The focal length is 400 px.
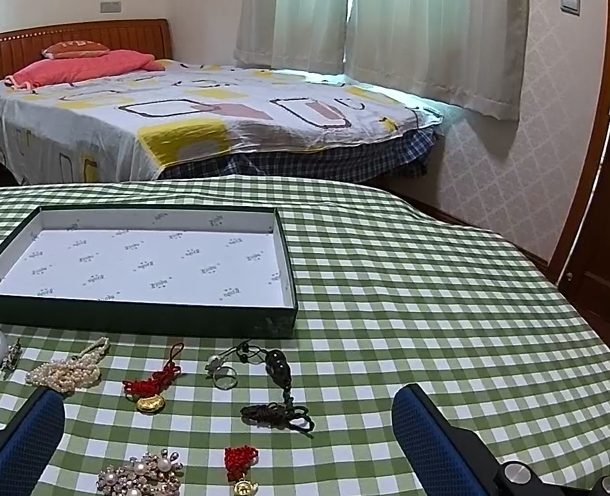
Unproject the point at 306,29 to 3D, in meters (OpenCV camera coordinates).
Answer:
(0.056, -1.164, 1.906)

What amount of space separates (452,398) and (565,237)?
1592mm

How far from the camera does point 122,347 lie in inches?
12.17

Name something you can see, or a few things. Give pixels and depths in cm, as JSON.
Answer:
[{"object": "green tray", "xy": [126, 314], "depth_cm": 31.1}, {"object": "checked tablecloth", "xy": [422, 327], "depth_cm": 39.6}]

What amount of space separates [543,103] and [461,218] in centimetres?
69.6

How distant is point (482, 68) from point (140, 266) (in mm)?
1610

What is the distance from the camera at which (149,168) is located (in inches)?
28.14

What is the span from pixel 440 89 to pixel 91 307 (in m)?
1.709

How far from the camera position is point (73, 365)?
0.860ft

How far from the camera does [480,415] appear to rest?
29.9 cm

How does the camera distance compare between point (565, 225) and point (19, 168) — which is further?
point (565, 225)

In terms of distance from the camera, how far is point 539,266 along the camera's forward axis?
1.627 m

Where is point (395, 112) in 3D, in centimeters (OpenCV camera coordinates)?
(38.3, -54.6, 153.3)

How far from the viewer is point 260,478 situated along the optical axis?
0.745 ft

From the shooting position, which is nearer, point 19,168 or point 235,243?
point 235,243

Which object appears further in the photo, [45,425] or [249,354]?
[249,354]

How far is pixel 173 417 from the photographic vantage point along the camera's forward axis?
257 mm

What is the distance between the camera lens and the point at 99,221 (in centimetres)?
47.5
